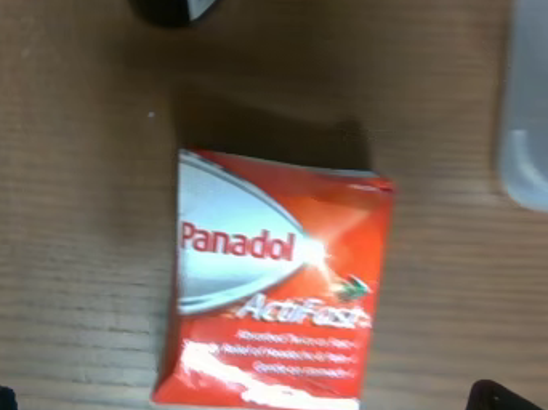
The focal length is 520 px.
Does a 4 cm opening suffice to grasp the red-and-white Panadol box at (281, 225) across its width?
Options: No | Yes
No
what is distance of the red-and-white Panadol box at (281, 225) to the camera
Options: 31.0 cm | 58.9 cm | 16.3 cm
16.3 cm
